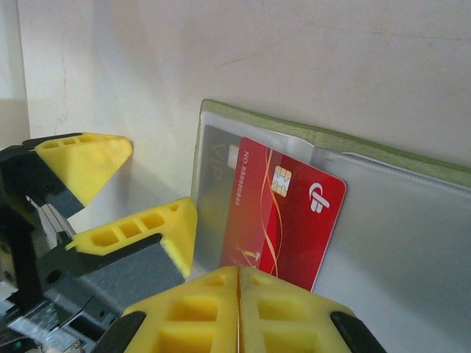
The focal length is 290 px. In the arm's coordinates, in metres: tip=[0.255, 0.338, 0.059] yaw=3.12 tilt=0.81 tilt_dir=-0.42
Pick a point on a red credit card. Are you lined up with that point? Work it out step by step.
Red credit card: at (285, 206)
Where the gripper would land if lowered straight down: (308, 242)
Error right in the image: about -0.012 m
Error up in the image: about 0.014 m
Image right, in the arm's axes = (cos(yaw), sin(yaw)) = (cos(3.12), sin(3.12)) = (-1.000, 0.022)
Image up, in the arm's axes = (-sin(yaw), cos(yaw)) = (-0.022, -1.000)
Move = error right * image right + error up * image up = -0.012 * (-1.000, 0.022) + 0.014 * (-0.022, -1.000) = (0.012, -0.014) m
Target = tip + move = (0.255, 0.338) + (0.012, -0.014) = (0.267, 0.324) m
Length of the move = sqrt(0.012^2 + (-0.014)^2) = 0.018 m
Lined up (within 0.02 m)? 0.018 < 0.02, so yes
